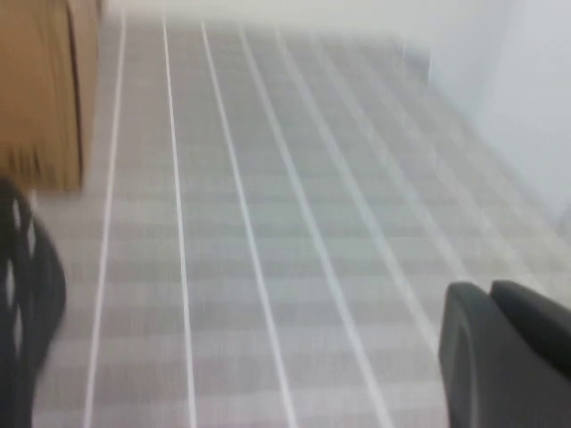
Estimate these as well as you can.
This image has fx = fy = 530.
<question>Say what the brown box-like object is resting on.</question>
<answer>It is resting on the greyish surface with pale lines.</answer>
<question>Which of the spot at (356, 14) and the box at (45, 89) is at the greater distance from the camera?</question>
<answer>The spot at (356, 14).</answer>
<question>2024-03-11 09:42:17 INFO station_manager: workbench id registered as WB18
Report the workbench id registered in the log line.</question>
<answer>The registered workbench id is WB18.</answer>
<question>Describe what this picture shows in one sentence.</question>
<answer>A blurry close view shows a greyish surface with pale lines running along and across it, a brown box-like object at the upper left, and dark gripper parts at the lower edges.</answer>
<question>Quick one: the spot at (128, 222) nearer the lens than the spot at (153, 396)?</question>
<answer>Nope.</answer>
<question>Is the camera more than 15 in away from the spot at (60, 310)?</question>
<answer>Nope.</answer>
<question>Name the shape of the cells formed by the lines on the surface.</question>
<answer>Roughly four-sided</answer>
